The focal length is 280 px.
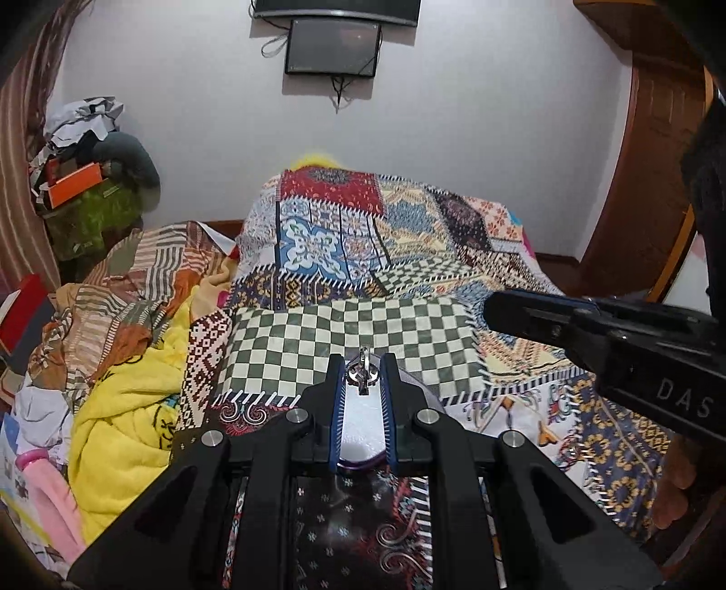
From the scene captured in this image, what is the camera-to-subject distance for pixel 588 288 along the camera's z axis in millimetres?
1663

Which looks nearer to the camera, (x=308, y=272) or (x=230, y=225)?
(x=308, y=272)

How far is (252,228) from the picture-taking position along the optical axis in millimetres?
493

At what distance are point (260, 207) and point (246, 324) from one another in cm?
34.9

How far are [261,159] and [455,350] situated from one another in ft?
4.261

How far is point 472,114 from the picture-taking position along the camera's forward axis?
115.3 centimetres

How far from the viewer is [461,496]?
0.047 m

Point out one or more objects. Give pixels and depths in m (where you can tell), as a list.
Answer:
- screen [334, 46]
- patchwork quilt [409, 254]: 0.529 m
- small silver ring [362, 371]
- heart-shaped purple jewelry box [363, 431]: 0.185 m
- yellow blanket [127, 400]
- wooden door [649, 182]

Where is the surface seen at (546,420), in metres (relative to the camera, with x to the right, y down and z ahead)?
(0.182, 0.128, 0.214)

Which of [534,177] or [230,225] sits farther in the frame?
[534,177]

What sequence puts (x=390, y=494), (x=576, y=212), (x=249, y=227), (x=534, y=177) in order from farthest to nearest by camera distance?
(x=576, y=212) > (x=534, y=177) > (x=249, y=227) > (x=390, y=494)

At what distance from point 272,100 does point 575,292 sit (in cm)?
224.4

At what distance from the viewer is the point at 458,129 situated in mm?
1206

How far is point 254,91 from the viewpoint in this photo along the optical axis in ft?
3.149

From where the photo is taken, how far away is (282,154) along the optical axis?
118.8 centimetres

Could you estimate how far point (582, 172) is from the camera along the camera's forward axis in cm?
139.5

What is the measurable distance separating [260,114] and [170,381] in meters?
1.237

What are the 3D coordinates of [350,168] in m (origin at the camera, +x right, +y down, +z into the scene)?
(-0.069, -0.615, 1.294)
